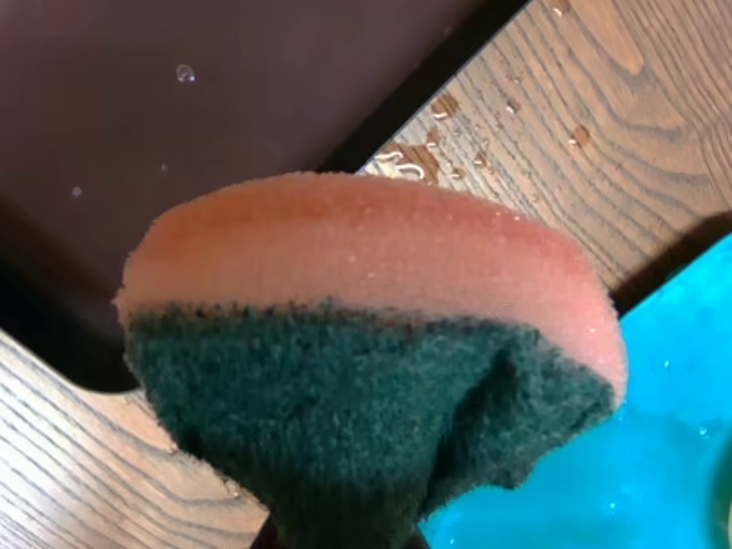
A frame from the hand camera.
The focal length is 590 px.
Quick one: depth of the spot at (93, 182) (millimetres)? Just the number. 235
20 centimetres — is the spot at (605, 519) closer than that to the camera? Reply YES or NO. NO
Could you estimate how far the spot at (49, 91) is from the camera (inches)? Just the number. 8.8
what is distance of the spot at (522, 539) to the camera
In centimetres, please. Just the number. 32.9
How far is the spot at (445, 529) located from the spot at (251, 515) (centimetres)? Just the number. 10.5
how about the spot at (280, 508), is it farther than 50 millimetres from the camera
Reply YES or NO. YES
